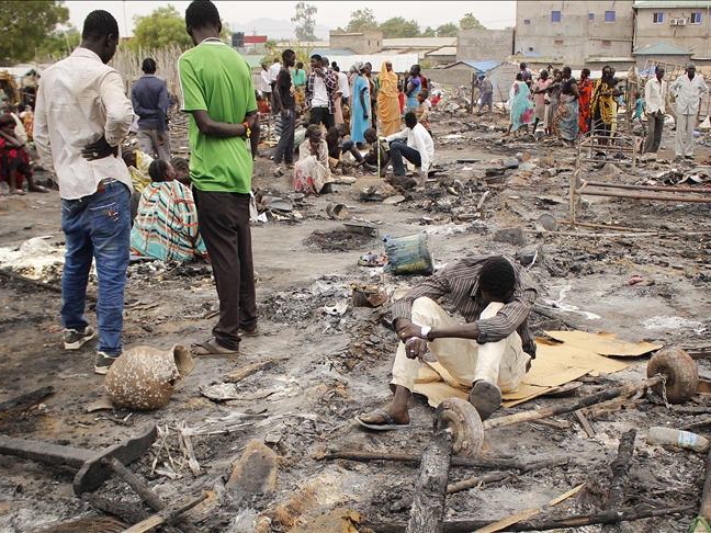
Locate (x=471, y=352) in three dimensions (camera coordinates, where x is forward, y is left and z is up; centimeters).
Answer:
(379, -65, -48)

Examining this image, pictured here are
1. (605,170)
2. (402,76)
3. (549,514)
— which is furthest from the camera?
(402,76)

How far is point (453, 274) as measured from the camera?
12.9 feet

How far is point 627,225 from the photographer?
28.9 ft

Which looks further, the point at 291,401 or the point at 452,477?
the point at 291,401

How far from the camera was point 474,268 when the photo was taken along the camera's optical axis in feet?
12.8

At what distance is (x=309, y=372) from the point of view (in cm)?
431

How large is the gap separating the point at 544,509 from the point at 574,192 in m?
5.86

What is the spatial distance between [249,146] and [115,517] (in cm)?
302

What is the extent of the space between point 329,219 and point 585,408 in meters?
6.02

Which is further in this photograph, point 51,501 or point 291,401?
point 291,401

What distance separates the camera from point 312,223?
9224 mm

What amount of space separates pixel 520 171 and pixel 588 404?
9.75 m

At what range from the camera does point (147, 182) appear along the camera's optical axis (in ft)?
27.5

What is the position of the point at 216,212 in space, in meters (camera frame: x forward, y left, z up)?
(4.29, 0.89, 0.35)

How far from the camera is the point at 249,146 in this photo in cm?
513

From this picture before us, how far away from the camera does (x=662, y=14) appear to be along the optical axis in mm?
44942

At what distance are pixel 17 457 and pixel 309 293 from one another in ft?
9.92

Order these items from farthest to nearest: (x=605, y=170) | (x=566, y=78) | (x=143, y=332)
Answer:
(x=566, y=78) > (x=605, y=170) > (x=143, y=332)

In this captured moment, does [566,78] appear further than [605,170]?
Yes

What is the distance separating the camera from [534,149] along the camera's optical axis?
16.6m

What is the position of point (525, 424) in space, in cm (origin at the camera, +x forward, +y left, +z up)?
(371, -93, -87)

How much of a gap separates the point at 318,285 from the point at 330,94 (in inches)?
326
